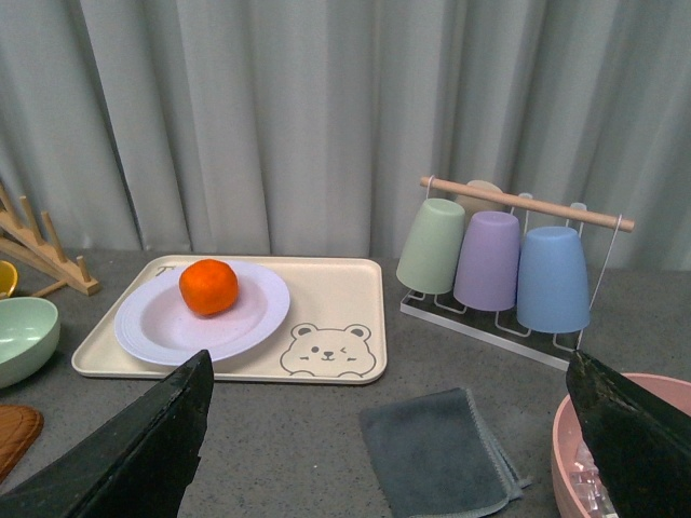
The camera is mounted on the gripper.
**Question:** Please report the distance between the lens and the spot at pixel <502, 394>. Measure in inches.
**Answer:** 18.9 inches

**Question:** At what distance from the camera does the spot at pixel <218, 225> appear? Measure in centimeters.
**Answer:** 71.9 centimeters

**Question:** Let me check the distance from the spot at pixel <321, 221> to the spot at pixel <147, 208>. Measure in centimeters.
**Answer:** 29.0 centimeters

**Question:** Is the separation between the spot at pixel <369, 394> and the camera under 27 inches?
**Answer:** yes

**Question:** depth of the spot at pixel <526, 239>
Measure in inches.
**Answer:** 19.0 inches

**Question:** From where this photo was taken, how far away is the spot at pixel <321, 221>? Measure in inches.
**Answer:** 28.1 inches

